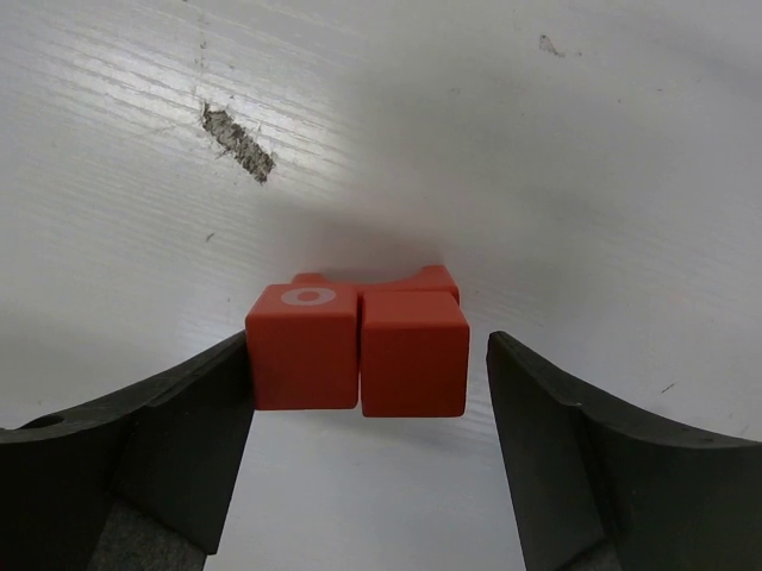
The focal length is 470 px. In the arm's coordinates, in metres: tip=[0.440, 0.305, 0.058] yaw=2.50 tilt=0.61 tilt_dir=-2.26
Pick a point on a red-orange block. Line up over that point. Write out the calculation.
Red-orange block: pixel (413, 338)
Going straight down, the gripper lands at: (373, 341)
Gap right in the image ≈ 0.011 m
Gap up in the image ≈ 0.010 m
Image right, in the arm's axes = (cos(yaw), sin(yaw)) = (cos(2.50), sin(2.50)) = (-0.801, 0.598)
Image up, in the arm's axes = (-sin(yaw), cos(yaw)) = (-0.598, -0.801)
Move = gap right × image right + gap up × image up = 0.011 × (-0.801, 0.598) + 0.010 × (-0.598, -0.801) = (-0.015, -0.001) m
Goal = tip + move = (0.440, 0.305) + (-0.015, -0.001) = (0.425, 0.304) m
Distance to move = √((-0.015)² + (-0.001)²) = 0.015 m
Lined up before the move (within 0.02 m)? 0.015 < 0.02, so yes
